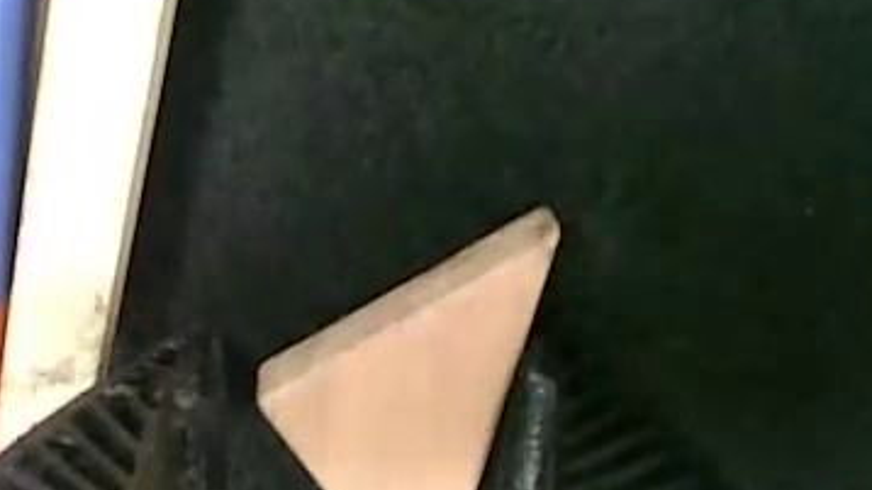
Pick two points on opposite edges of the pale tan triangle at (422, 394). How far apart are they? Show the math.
Physical span: about 2.3 cm
Edges: (285, 348), (497, 419)
Span in the image = sqrt((497 - 285)^2 + (419 - 348)^2) = 224 px
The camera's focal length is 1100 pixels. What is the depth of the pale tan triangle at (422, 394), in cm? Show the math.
Depth = focal length * physical span / span in the image = 1100 * 2.3 / 224 = 11.3 cm
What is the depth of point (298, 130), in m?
0.104
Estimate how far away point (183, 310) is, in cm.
11.3
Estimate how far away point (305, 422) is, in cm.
11.6
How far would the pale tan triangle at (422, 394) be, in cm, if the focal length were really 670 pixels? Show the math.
Depth = focal length * physical span / span in the image = 670 * 2.3 / 224 = 6.9 cm
